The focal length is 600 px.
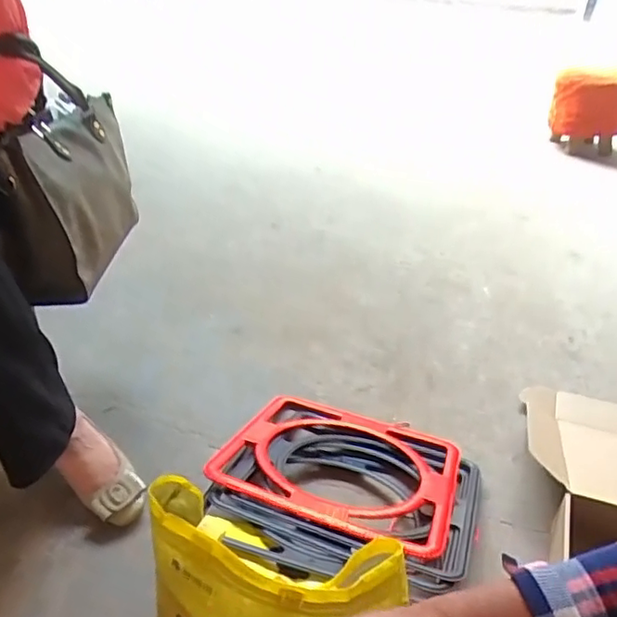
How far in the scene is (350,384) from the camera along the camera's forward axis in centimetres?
112.1

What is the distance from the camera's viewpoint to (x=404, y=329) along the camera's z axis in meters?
1.239

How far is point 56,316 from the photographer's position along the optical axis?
3.636 ft

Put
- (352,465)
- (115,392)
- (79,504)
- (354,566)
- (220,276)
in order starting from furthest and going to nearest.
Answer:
(220,276), (115,392), (352,465), (79,504), (354,566)

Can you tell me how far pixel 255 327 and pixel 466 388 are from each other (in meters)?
0.443

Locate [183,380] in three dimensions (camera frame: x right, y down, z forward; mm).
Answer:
(-240, 139, 1128)

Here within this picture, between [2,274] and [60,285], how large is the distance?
13.4cm

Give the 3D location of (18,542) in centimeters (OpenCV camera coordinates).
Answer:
(-40.6, 32.7, 80.2)

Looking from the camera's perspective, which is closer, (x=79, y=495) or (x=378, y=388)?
(x=79, y=495)

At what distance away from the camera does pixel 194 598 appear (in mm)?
570

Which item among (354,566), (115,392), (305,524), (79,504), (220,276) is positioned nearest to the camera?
(354,566)

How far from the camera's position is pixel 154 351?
3.727ft

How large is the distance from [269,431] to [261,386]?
20.6 cm

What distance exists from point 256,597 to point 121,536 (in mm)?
376

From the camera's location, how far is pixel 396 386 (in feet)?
3.634

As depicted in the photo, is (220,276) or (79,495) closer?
(79,495)

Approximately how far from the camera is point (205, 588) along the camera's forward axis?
1.848ft

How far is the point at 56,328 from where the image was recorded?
1.115 m

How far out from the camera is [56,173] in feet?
2.723

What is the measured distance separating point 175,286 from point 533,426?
0.744 metres

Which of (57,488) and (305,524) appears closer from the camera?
(305,524)

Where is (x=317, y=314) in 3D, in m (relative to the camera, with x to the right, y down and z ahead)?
(0.019, 0.013, 1.295)

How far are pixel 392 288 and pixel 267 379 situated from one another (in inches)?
15.87
